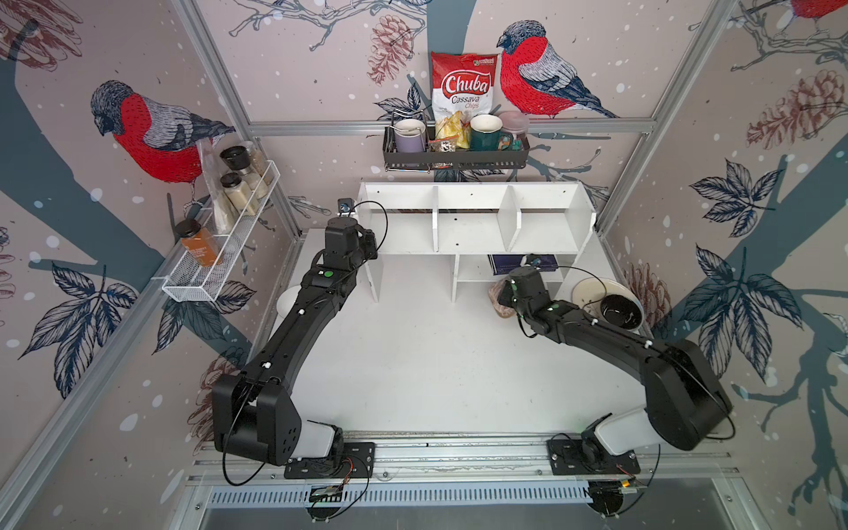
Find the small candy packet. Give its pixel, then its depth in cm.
(448, 144), 85.9 cm
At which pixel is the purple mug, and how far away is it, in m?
(409, 137), 0.819 m
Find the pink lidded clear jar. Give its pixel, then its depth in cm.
(516, 123), 86.3 cm
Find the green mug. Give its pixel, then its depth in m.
(485, 131), 0.809 m
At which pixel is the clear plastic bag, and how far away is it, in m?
(211, 167), 0.730 m
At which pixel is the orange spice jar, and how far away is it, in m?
(199, 240), 0.664 m
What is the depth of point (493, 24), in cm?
79.2
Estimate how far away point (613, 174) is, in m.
1.134
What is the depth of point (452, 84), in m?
0.790
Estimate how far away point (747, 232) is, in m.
0.697
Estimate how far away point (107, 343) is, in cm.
54.7
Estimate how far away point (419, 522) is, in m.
0.674
